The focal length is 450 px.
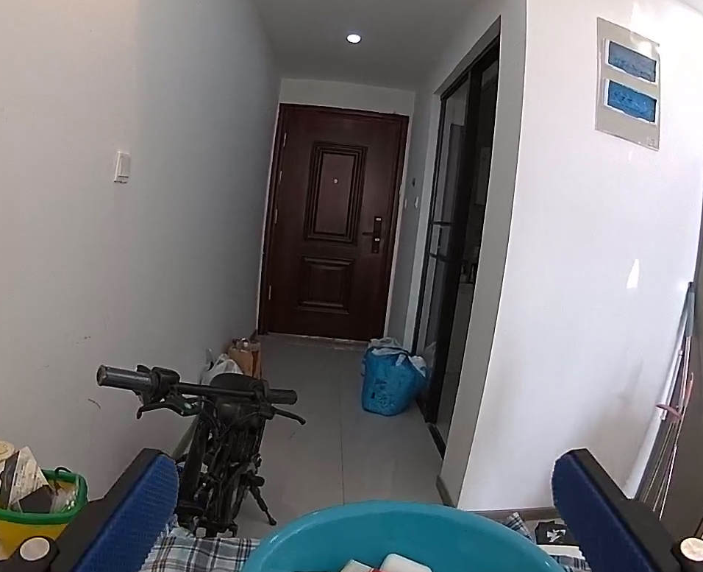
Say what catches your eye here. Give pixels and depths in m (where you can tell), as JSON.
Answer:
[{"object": "folded black scooter", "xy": [219, 457]}, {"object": "blue-white checked cloth", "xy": [190, 567], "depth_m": 0.445}]

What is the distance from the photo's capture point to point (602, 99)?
1450mm

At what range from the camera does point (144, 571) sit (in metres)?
0.422

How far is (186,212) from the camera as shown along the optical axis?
75.52 inches

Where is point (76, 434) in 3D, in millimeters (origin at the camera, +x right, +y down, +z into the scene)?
(-764, 392, 1030)

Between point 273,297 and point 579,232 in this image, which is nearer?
point 579,232

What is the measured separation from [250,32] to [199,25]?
978mm

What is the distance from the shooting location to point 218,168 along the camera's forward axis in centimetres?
235.3

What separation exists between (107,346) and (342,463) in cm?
135.9

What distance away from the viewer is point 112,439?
1.267m

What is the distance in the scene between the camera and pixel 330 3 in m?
2.349

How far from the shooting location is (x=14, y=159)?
2.285 feet

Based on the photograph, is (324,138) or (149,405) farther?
(324,138)

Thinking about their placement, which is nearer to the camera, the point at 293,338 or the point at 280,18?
the point at 280,18

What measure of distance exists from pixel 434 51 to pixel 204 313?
2.360 metres

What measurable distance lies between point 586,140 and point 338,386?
2.365 meters

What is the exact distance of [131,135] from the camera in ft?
4.051

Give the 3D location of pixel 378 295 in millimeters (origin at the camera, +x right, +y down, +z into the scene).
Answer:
(257, 91, 4340)
